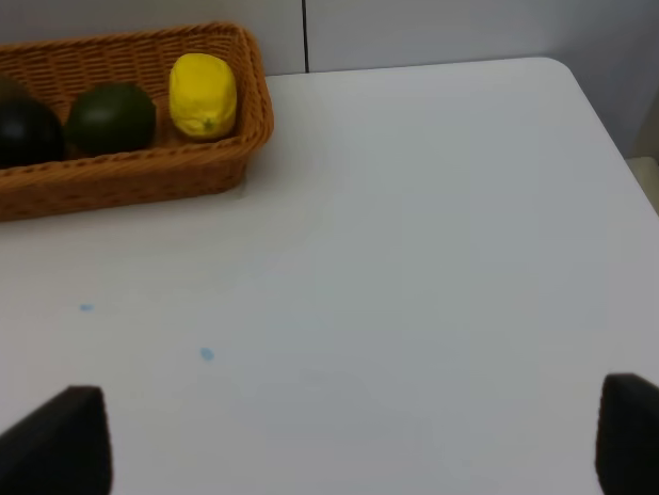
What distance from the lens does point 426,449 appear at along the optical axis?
15.60 inches

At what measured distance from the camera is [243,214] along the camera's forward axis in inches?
21.31

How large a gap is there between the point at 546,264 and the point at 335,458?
22.4cm

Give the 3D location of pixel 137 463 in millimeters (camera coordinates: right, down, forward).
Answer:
(-117, 132, 396)

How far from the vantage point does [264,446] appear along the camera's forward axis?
0.40m

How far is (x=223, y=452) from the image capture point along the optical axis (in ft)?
1.31

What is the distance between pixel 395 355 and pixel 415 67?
364 millimetres

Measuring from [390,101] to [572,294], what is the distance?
0.28 metres

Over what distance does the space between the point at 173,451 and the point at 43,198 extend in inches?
9.32

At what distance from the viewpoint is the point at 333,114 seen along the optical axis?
635mm

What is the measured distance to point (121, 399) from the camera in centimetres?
42.6

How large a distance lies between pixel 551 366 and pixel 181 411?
0.25 m

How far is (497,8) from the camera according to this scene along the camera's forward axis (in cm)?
64.6

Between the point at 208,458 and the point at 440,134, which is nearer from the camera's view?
the point at 208,458

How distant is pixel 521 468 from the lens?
1.269 feet

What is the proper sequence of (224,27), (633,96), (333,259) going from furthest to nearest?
(633,96) > (224,27) > (333,259)

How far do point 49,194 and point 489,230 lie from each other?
1.147ft

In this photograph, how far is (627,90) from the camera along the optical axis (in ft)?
2.43

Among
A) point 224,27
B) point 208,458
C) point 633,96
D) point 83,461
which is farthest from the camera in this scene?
point 633,96

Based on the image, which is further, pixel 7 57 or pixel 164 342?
pixel 7 57

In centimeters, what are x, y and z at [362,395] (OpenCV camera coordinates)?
(2.1, 9.7, 42.3)

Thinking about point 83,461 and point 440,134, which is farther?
point 440,134

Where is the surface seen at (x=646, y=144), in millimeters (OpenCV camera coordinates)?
(396, -128, 809)
